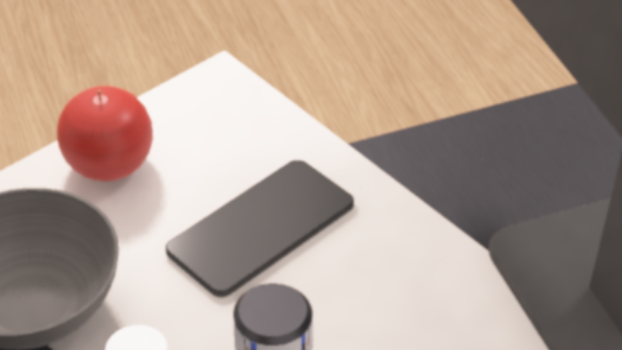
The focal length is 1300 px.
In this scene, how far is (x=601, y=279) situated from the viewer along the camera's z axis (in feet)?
3.323

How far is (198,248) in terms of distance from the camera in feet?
3.496

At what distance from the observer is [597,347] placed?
99.4cm

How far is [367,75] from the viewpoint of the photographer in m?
2.248

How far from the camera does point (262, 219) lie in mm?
1090

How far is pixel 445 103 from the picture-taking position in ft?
7.207

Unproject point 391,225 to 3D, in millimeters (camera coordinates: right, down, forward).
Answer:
(67, 42, 1097)

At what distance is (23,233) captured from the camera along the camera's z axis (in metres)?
1.056

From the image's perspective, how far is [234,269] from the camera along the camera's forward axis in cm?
104.9

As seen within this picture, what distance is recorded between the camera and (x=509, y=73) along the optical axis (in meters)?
2.253
